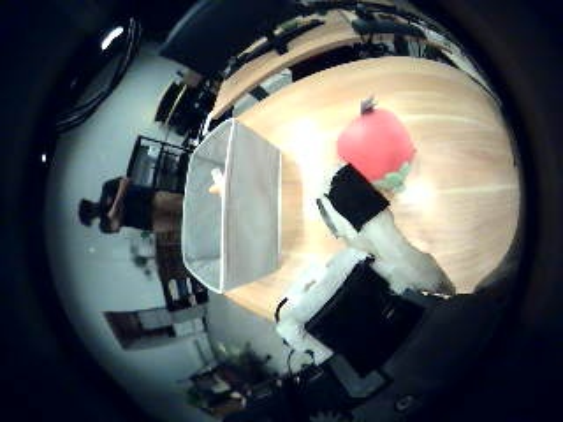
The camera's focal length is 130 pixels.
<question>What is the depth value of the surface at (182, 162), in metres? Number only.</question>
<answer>2.053</answer>
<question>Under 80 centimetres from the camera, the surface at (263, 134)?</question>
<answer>yes</answer>
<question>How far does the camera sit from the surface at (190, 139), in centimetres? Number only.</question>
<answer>187.0</answer>
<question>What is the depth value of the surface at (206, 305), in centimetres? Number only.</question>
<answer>212.1</answer>
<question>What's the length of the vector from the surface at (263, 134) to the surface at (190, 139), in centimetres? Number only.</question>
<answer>227.5</answer>
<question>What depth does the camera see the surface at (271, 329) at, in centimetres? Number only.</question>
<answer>117.2</answer>
